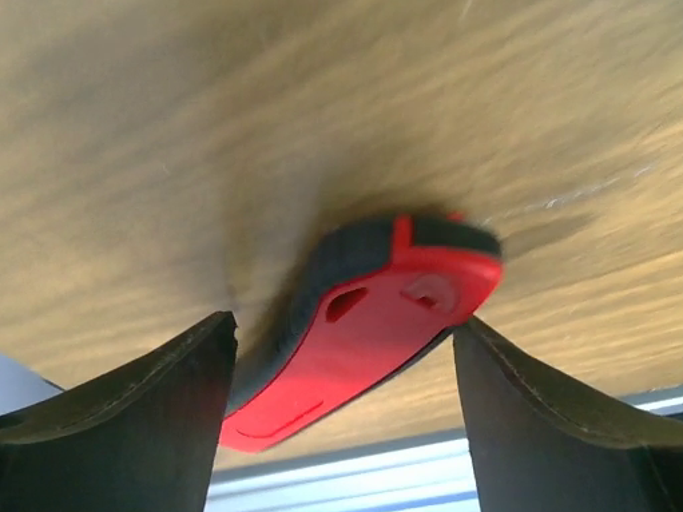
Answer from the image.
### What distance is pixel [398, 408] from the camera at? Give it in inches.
8.0 in

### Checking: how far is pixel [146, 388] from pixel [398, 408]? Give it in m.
0.131 m

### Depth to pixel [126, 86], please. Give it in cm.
10.6 cm

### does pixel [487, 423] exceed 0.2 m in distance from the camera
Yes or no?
No

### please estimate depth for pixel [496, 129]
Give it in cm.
11.0 cm

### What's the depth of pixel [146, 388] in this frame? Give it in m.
0.092 m

